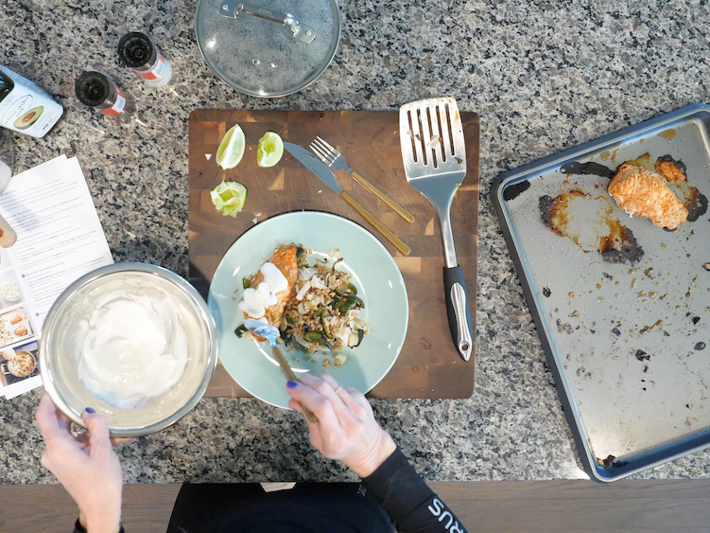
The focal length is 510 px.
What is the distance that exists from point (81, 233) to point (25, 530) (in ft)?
2.62

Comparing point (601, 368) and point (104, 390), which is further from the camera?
point (601, 368)

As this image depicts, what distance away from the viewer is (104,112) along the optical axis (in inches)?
36.8

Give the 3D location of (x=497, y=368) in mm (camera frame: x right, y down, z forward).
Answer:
(289, 208, 1054)

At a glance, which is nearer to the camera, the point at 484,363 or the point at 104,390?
the point at 104,390

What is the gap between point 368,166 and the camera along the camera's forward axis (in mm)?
985

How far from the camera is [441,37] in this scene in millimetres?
1025

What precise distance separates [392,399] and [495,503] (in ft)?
1.64

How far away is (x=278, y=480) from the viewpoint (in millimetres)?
1028

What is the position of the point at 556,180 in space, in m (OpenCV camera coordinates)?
(0.40, -0.17, 1.03)

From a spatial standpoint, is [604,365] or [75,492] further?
[604,365]

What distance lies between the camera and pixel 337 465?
104 centimetres

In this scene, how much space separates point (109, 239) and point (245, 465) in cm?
53

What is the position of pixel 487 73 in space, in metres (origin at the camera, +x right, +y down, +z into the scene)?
(0.26, -0.39, 1.03)

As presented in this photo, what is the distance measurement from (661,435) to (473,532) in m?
0.51

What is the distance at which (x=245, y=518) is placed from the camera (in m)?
0.99

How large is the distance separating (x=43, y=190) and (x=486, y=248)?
34.9 inches

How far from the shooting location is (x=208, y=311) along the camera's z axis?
31.6 inches

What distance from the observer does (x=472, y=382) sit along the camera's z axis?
3.34ft

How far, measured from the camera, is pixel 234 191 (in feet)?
3.14

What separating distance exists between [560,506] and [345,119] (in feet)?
3.49
